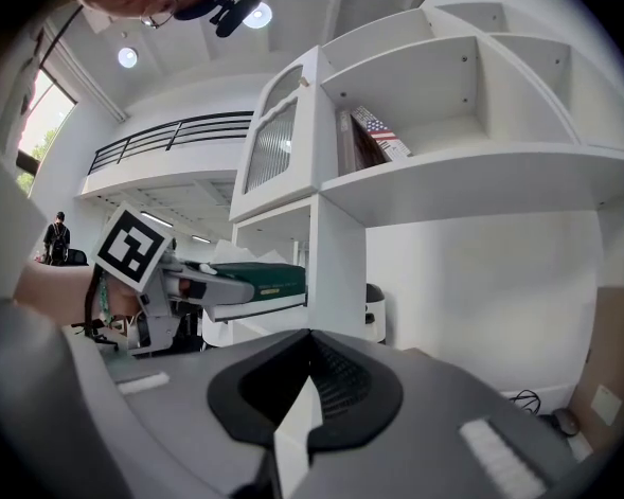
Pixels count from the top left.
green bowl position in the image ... not in the image
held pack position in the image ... (256,281)
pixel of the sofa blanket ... not in this picture
